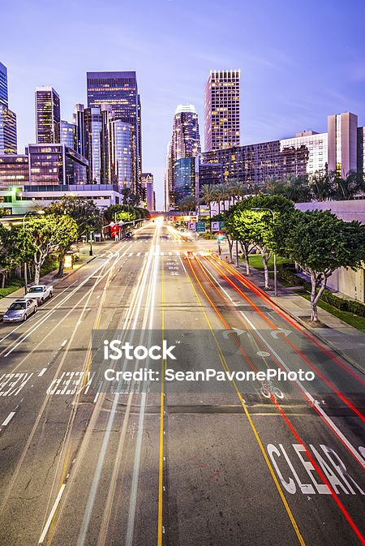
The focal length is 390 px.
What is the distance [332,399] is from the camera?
729 inches

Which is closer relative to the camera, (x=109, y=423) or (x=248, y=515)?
(x=248, y=515)

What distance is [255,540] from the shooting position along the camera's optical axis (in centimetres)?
1088

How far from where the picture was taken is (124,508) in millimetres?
11813

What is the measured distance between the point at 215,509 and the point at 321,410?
7.54m

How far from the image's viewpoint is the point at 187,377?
20618mm

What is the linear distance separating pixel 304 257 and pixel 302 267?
1.92m

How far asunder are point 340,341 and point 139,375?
42.7 feet

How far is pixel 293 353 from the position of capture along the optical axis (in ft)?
78.7

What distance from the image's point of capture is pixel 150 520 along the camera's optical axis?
37.4 ft

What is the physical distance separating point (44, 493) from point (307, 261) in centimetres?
2281

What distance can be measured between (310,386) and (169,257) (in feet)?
168

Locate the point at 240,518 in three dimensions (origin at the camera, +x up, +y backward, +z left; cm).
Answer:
(-652, -1155, -148)

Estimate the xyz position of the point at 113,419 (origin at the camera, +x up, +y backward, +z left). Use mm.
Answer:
(-5896, -16565, 2917)

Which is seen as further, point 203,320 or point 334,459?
point 203,320

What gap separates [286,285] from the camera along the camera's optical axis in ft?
148

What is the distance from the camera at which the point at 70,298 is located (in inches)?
1491

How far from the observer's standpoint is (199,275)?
169ft

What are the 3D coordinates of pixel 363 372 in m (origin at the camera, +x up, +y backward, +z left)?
(-4.88, -21.27, -9.05)

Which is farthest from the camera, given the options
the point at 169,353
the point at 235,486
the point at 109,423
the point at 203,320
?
the point at 203,320

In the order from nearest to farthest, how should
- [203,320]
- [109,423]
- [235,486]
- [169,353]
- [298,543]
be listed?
[298,543] → [235,486] → [109,423] → [169,353] → [203,320]

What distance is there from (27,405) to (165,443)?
6602mm

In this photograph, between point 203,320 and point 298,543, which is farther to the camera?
point 203,320
